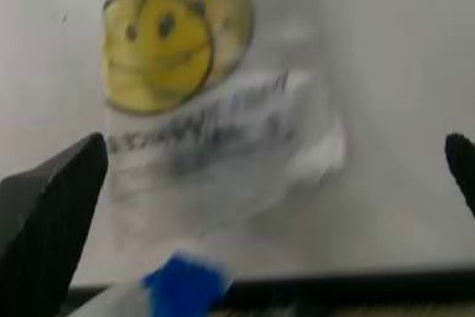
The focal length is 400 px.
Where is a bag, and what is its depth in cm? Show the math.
Position in the image: (220, 118)
Edges: (104, 39), (316, 29)
Span in the image = √((316 - 104)² + (39 - 29)²) = 212 px
True span ≈ 24.7 cm
Depth = focal length × true span / span in the image = 400 × 24.7 / 212 = 46.6 cm
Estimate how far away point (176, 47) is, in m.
0.493
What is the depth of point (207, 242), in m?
0.681
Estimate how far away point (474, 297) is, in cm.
53.5
